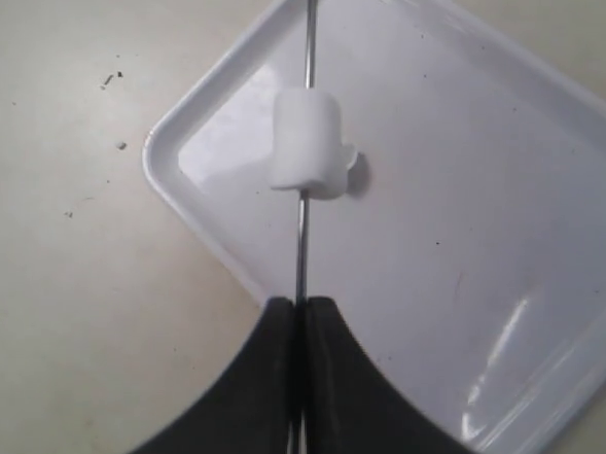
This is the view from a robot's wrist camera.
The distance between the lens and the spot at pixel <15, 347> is 30.5 centimeters.
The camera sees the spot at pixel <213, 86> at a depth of 30.3 centimeters.
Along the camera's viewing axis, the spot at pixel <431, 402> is 25.0 centimeters out.
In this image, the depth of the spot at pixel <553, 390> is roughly 23.8 centimeters.
